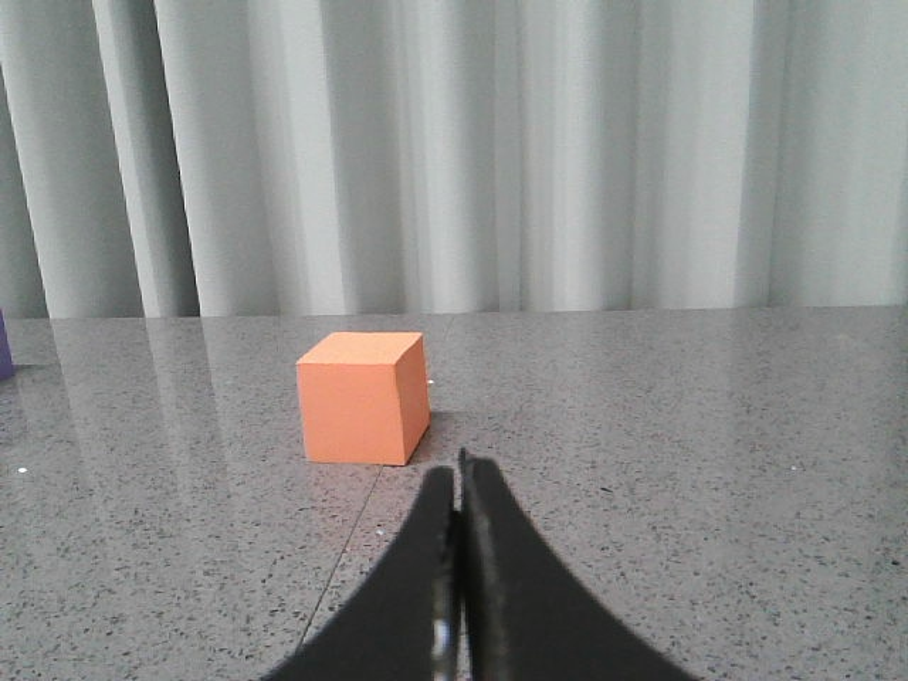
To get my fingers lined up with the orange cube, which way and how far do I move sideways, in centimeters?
5 centimetres to the left.
